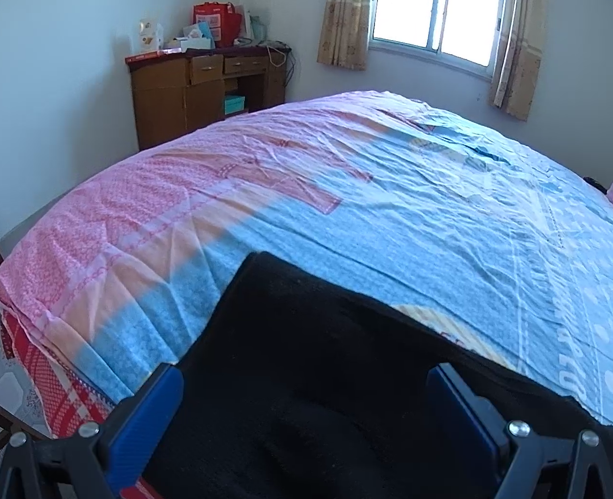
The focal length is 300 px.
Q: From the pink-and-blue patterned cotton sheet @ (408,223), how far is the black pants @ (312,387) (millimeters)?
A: Approx. 229 millimetres.
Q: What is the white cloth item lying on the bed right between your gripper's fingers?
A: The cloth item there is black, not white.
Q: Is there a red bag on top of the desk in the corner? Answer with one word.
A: Yes
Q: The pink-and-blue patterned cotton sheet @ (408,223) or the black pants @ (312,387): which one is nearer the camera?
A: The black pants.
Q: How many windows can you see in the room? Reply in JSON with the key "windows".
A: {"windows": 1}
